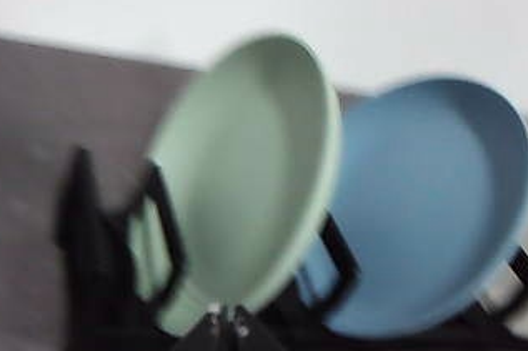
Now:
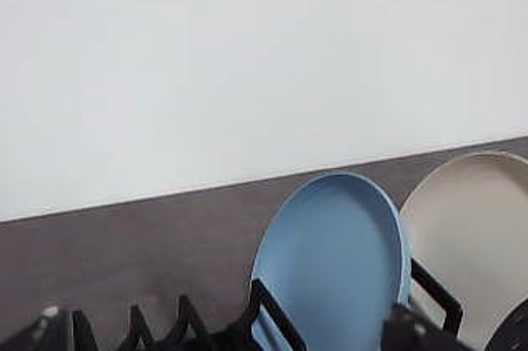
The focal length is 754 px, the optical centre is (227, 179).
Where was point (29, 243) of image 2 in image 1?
[26, 70]
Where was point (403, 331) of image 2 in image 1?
on the gripper
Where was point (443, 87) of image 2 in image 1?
out of view
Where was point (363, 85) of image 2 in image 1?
[455, 14]
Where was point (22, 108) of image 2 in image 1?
out of view
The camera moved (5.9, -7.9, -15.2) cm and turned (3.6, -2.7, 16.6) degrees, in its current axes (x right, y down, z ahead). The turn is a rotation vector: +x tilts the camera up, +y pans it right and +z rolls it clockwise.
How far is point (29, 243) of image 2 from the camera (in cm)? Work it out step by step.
Match in image 1: (26, 70)
Lens distortion: small
Without the rotation = (26, 70) rotated by (-3.6, 2.7, -16.6) degrees = (48, 174)
Disparity in y = 174 - 243 = -69 px
Pixels from centre = 174 - 179 = -5 px
Depth = (focal length · move down - pixels from centre · move ahead) / disparity = (754 · (-7.9) - (-5) · (-15.2)) / (-69) = (-5956.6 - 76) / (-69) = -6032.6 / (-69) = 87.4 cm
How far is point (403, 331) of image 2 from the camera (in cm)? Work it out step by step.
Match in image 1: it moves with the camera, so can't triangulate
Depth ≈ 12.2 cm
